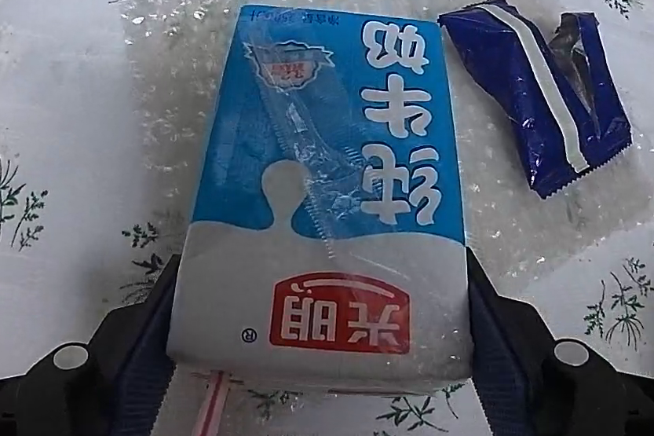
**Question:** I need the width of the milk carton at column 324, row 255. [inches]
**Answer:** Approximately 2.4 inches.

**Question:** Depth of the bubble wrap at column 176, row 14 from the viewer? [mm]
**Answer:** The camera is 204 millimeters from the bubble wrap at column 176, row 14.

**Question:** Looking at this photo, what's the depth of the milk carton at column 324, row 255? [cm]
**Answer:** The milk carton at column 324, row 255 sits about 10.1 centimeters away.

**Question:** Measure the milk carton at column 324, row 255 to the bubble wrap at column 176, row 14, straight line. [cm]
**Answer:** About 14.7 centimeters apart.

